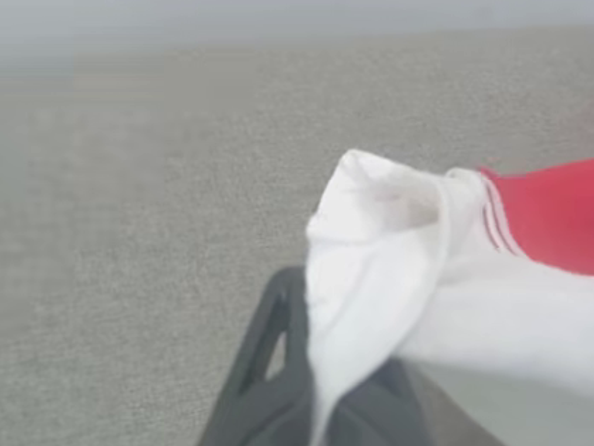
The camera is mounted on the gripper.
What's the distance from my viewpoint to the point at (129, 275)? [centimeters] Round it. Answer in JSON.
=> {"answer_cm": 32}
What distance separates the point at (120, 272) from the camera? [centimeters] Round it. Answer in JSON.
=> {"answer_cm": 33}
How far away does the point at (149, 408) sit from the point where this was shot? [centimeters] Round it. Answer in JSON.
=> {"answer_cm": 28}
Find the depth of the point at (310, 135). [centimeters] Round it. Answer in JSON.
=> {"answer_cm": 41}
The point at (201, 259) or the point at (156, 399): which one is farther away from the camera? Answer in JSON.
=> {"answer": "point at (201, 259)"}
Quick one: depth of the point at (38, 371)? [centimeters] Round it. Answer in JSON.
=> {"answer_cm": 29}
